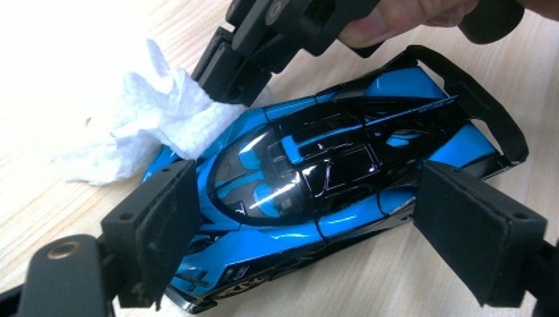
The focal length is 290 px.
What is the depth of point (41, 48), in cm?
17.7
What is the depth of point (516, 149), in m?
0.093
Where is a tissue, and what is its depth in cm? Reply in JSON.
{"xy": [165, 114], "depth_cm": 10.7}
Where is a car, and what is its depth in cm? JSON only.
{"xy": [309, 168], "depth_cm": 9.1}
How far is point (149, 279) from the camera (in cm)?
6.0
